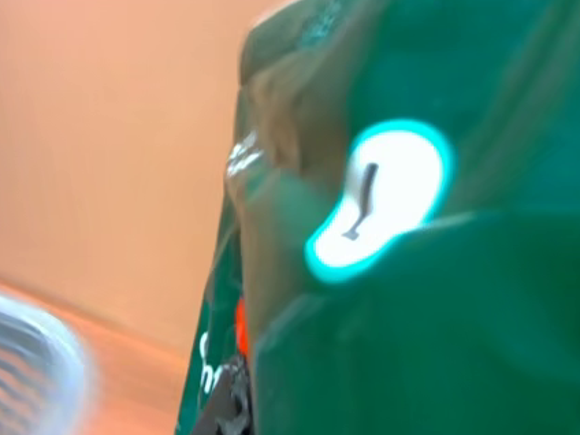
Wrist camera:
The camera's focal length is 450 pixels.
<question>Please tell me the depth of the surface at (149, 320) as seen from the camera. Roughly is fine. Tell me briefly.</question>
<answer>From the lens, the surface at (149, 320) is about 29 in away.</answer>
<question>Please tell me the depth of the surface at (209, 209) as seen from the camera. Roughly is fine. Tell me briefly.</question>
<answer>From the lens, the surface at (209, 209) is about 24 in away.</answer>
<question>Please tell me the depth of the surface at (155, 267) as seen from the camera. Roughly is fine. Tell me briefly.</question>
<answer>From the lens, the surface at (155, 267) is about 26 in away.</answer>
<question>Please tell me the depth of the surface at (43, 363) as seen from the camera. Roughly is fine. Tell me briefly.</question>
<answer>From the lens, the surface at (43, 363) is about 15 in away.</answer>
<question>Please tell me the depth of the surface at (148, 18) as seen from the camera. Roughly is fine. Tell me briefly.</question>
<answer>From the lens, the surface at (148, 18) is about 19 in away.</answer>
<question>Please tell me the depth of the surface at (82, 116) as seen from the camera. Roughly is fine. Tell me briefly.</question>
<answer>From the lens, the surface at (82, 116) is about 21 in away.</answer>
